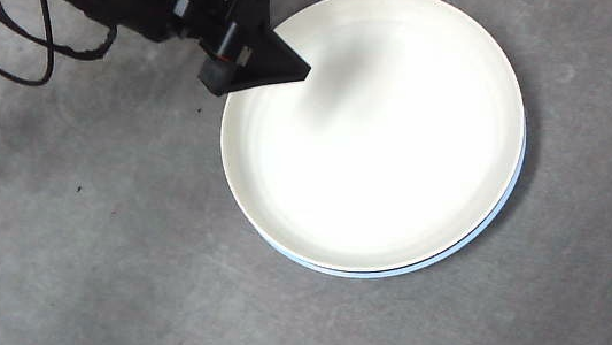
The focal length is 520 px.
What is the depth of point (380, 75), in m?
0.395
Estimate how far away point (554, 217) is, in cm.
33.7
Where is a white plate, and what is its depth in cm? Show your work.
Pixel: (366, 168)
Edges: (222, 133), (524, 133)
Size in pixels = 524 − 222 = 302 px
Actual size ≈ 21.1 cm
Depth = focal length × actual size ÷ size in pixels = 520 × 21.1 ÷ 302 = 36.3 cm
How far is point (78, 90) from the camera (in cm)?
47.2
